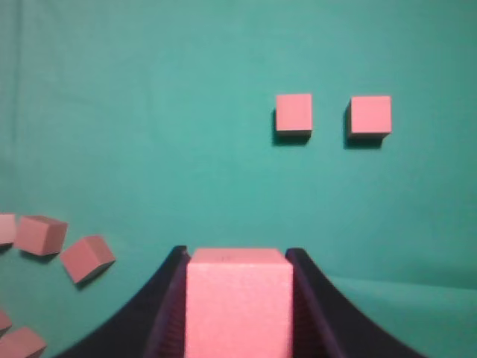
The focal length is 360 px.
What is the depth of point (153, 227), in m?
0.35
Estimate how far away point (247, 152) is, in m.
0.34
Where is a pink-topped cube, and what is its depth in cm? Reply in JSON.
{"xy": [294, 115], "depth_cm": 30.2}
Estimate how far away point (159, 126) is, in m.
0.36
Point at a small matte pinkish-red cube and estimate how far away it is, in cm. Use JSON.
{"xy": [239, 296], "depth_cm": 10.1}
